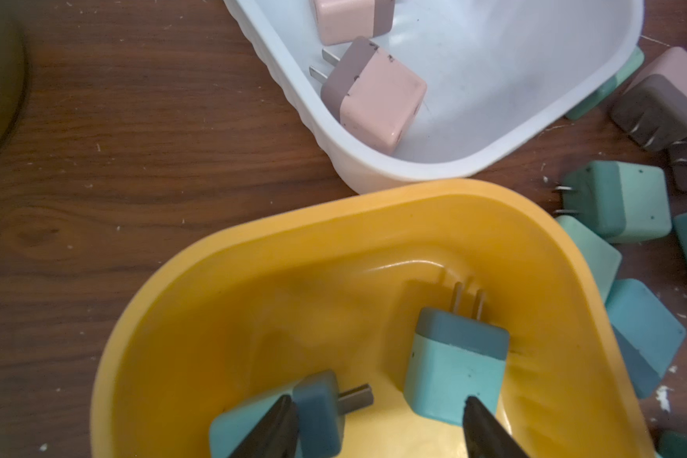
range to the teal-blue plug at pixel column 324, row 406 from gripper tips (cm): 2
the pink plug at pixel column 350, row 17 from gripper fingertips (cm): 19
move to the teal plug at pixel column 615, row 194 in tool frame (cm): 13 right, 5 up and 8 forward
the yellow bin at pixel column 298, row 293 from gripper fingertips (cm): 7
